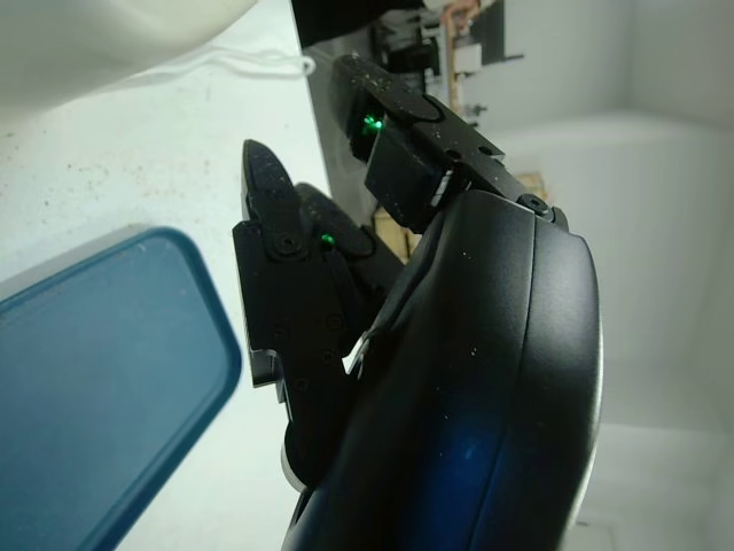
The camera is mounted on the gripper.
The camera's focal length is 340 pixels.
Taking pixel [443, 393] as the reference, pixel [660, 185] is farther away by 2.91 meters.
Taking pixel [155, 334] as the reference, pixel [665, 39] is farther away by 2.47 meters.
Taking pixel [154, 75] as the reference, pixel [587, 115] is farther away by 2.87 meters.
From the lens, pixel [621, 350] is about 3.55 meters away.
